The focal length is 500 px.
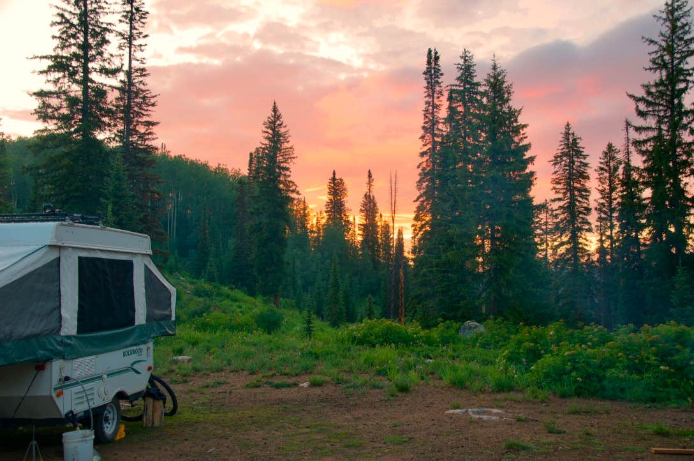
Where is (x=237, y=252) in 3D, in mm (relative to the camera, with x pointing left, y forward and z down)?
(13184, 60281, 2652)

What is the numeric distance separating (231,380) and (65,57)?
23.1 metres

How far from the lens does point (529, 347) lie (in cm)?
1177

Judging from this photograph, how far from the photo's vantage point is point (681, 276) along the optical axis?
1105 inches

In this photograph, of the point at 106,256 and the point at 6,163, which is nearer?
the point at 106,256

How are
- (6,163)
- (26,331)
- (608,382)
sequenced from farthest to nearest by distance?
(6,163) → (608,382) → (26,331)

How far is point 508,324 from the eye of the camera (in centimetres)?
1939

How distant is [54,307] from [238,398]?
202 inches

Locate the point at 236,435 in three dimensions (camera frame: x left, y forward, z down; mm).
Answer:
(1627, 7398, 3024)

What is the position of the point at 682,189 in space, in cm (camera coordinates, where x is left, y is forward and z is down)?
(-2026, 3017, -244)

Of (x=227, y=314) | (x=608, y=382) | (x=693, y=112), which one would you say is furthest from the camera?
(x=693, y=112)

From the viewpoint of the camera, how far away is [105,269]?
23.1 feet

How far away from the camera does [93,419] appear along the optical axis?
667 centimetres

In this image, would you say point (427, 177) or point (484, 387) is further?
point (427, 177)

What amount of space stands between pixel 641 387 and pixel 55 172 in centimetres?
2915

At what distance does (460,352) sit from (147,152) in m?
27.0

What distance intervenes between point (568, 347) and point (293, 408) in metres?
5.76

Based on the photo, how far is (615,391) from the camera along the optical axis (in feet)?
30.6

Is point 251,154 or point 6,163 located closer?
point 6,163

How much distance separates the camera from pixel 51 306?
5918 millimetres

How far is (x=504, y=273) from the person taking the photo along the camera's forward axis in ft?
90.2

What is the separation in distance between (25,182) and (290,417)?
76800 millimetres

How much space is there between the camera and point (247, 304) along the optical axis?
38312 mm
